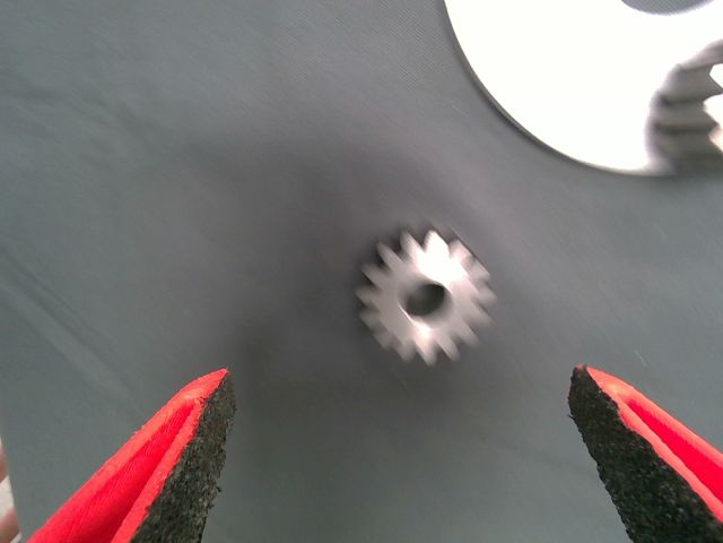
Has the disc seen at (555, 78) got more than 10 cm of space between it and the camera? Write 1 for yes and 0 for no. 1
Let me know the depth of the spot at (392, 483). 19 cm.
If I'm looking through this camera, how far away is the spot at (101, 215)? 16 cm.
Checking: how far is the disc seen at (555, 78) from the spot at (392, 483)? 16 cm.
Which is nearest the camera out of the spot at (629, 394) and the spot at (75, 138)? The spot at (629, 394).
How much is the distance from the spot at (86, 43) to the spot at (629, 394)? 18 cm.
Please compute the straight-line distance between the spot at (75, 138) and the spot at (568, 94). 16 cm.
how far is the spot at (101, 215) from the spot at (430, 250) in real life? 12 cm.
